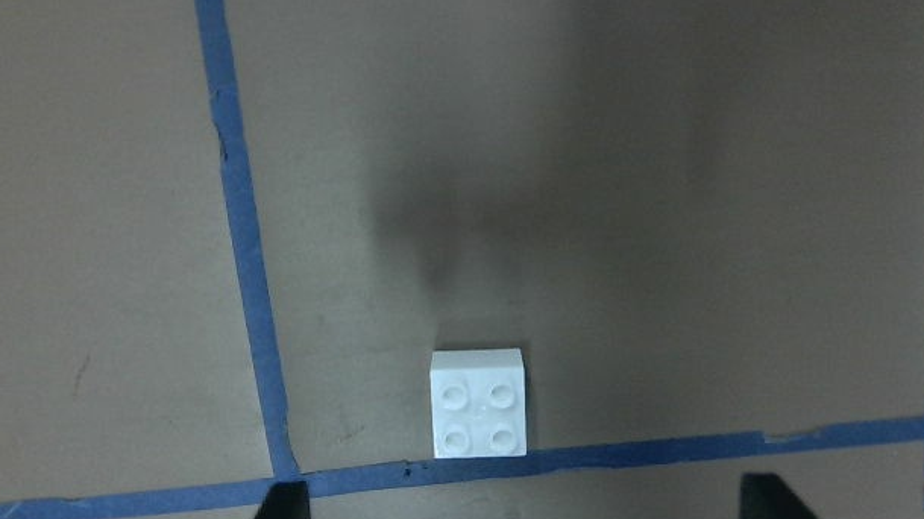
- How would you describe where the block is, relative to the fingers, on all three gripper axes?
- left: 0.4 inches / up: 0.3 inches / forward: 2.1 inches
